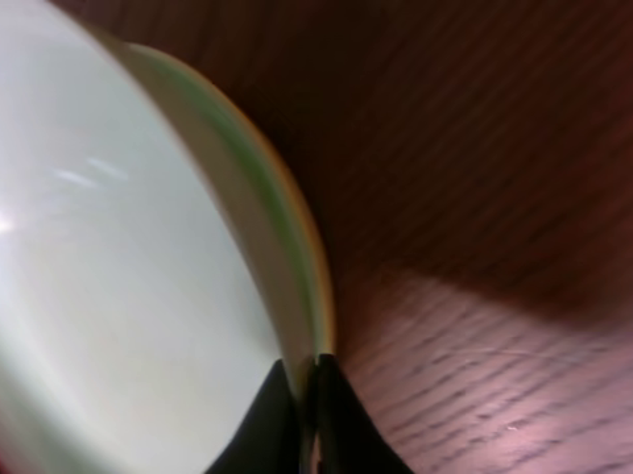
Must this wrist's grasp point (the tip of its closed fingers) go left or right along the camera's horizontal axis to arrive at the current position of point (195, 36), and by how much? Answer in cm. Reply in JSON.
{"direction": "left", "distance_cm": 3.6}

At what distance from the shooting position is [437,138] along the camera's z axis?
0.11 m

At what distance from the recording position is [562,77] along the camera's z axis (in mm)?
98

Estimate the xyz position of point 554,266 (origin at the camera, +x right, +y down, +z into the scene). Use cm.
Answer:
(5.7, 0.7, 10.5)

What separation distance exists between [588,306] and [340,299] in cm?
6.5

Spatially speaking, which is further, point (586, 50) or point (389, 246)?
point (389, 246)

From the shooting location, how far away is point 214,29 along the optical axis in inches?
5.52

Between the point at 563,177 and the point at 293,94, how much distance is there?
0.251 ft

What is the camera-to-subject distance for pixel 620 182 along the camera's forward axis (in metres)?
0.10

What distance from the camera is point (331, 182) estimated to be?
130 millimetres

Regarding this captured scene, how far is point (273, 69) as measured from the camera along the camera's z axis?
0.13 metres

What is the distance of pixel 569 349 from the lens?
107 millimetres

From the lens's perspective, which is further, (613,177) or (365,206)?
(365,206)

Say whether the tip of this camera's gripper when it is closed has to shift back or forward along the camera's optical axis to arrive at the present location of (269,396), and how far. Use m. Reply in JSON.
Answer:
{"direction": "back", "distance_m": 0.022}

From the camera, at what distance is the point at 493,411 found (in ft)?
0.39

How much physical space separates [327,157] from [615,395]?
0.09 m

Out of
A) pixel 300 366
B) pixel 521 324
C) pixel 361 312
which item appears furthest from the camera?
pixel 361 312

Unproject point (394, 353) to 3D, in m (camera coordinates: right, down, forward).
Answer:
(0.023, 0.035, 0.130)

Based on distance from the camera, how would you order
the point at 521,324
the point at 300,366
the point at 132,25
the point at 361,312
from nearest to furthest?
the point at 300,366, the point at 521,324, the point at 361,312, the point at 132,25

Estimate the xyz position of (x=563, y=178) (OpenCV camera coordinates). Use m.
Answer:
(0.057, -0.014, 0.101)

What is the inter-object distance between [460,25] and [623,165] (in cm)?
4.9

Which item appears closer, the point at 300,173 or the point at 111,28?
the point at 300,173

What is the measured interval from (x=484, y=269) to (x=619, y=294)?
0.03m

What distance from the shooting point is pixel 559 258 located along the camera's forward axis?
0.10 metres

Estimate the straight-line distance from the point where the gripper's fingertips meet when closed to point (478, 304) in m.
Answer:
0.06

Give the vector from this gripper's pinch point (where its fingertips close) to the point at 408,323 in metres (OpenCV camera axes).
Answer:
(0.032, -0.009, 0.031)
